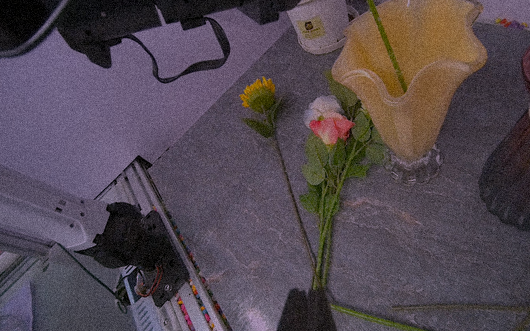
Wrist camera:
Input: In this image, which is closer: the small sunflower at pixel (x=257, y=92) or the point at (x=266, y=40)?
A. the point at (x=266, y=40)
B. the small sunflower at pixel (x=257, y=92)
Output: B
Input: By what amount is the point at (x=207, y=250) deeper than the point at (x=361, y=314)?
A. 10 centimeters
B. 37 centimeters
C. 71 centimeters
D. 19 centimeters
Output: D
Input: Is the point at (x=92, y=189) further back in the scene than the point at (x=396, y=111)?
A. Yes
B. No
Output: A
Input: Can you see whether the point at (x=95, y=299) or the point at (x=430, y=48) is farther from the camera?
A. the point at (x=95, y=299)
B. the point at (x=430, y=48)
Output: A
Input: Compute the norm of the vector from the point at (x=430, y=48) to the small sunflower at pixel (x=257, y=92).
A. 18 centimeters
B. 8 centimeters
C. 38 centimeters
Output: C
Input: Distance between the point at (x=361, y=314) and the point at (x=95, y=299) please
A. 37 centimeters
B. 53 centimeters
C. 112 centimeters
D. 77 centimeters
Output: B
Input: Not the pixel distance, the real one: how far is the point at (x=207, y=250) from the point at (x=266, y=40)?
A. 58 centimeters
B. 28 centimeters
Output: A
